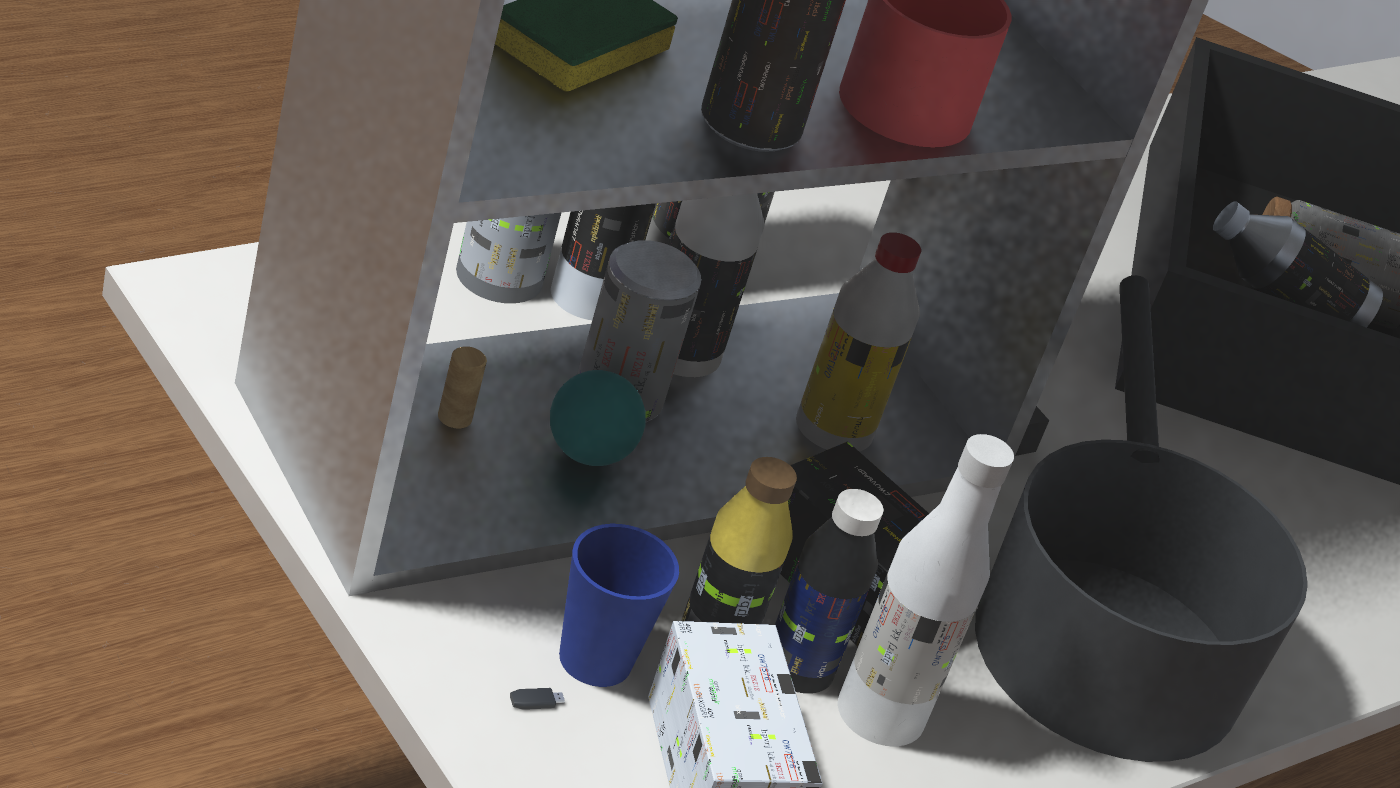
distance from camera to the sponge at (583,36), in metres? 1.57 m
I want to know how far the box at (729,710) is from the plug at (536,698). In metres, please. 0.13 m
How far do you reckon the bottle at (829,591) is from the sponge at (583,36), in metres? 0.38 m
